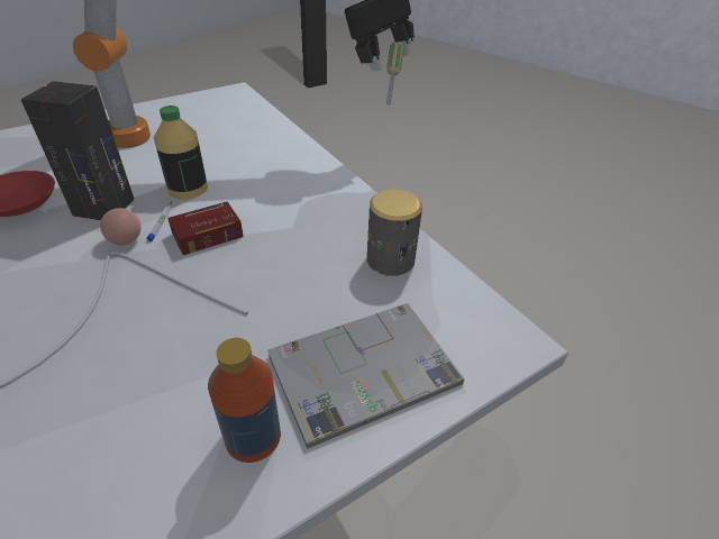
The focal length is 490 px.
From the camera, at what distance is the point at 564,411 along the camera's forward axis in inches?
50.21

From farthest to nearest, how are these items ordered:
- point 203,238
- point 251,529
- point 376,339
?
point 203,238
point 376,339
point 251,529

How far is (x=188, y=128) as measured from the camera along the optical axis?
807mm

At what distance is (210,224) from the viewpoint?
2.477 ft

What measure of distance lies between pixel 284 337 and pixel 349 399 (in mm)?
131

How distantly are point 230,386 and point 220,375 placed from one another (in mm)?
14

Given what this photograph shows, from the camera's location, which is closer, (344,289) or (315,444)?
(315,444)

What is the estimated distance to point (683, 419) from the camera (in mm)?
1268

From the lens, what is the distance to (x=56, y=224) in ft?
2.61

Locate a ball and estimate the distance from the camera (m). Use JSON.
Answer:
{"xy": [120, 226], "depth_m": 0.725}

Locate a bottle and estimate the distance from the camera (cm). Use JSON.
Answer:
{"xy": [244, 402], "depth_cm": 43.9}

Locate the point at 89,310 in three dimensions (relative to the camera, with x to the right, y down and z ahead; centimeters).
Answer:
(-36.1, 5.5, 65.1)

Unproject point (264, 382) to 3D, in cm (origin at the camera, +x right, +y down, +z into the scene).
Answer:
(-8.8, 10.5, 45.1)

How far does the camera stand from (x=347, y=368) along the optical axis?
586mm

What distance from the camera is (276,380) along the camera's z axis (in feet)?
1.92

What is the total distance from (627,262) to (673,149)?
40.84 inches

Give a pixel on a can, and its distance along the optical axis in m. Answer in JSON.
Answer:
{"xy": [393, 231], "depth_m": 0.666}

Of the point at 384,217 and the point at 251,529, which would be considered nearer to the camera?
the point at 251,529

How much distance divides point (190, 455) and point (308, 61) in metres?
2.60

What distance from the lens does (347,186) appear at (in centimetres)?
90.6
